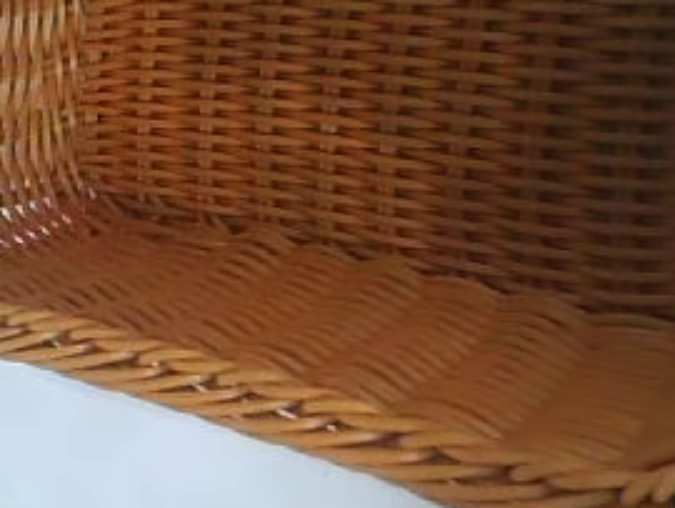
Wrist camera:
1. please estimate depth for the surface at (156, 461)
16.2 inches
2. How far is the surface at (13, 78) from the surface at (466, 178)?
5.8 inches
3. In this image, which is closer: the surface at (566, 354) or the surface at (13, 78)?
the surface at (566, 354)
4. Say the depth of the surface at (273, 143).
14.2 inches
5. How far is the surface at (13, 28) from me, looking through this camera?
15.0 inches
